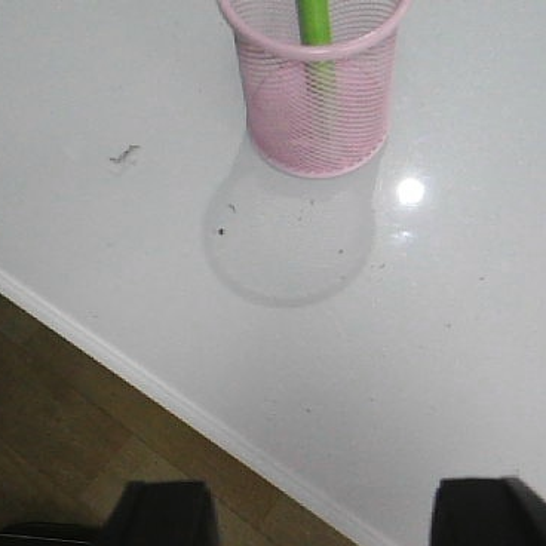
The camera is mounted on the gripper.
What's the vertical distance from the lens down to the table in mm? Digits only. 345
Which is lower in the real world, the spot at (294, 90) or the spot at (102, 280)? spot at (102, 280)
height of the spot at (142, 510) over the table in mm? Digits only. 243
